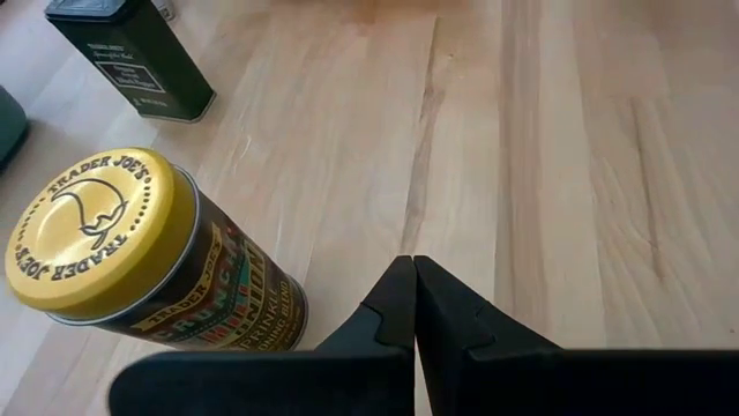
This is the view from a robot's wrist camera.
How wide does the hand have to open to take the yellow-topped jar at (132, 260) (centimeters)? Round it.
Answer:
5 centimeters
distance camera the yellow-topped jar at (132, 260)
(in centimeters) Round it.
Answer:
9 centimeters
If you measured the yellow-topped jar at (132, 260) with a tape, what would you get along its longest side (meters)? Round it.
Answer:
0.09 meters
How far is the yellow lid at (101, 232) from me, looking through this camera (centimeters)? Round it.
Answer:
9 centimeters
